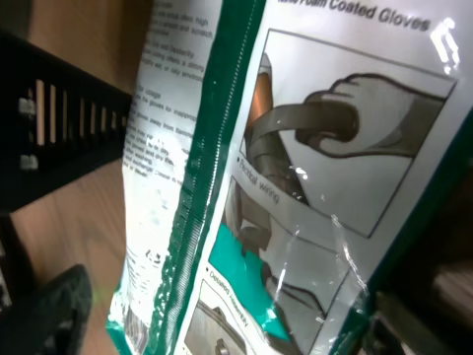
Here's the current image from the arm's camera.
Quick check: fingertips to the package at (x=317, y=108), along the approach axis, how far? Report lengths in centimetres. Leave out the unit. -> 2
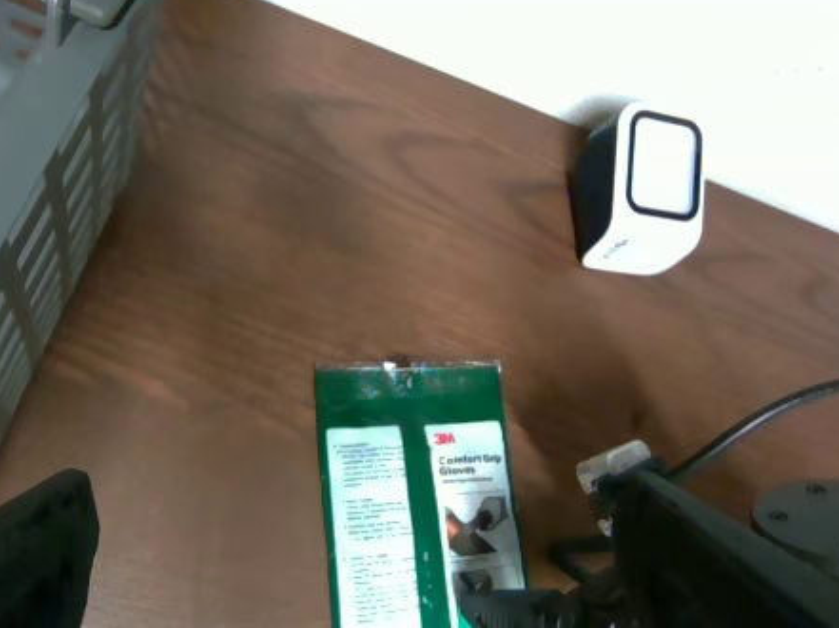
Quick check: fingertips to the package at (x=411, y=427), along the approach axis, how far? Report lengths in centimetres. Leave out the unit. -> 28
